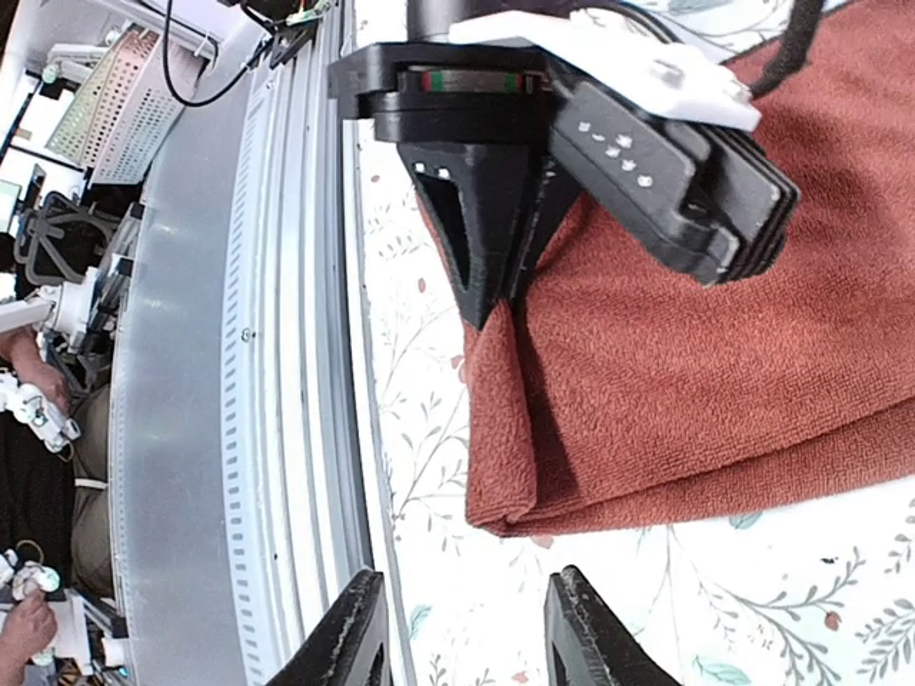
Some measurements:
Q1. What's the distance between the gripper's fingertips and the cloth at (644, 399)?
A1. 3.4in in a straight line.

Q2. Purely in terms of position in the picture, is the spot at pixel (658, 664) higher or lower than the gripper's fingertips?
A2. The spot at pixel (658, 664) is lower in the picture.

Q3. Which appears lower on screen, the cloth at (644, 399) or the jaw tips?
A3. In the image, the jaw tips appear lower than the cloth at (644, 399).

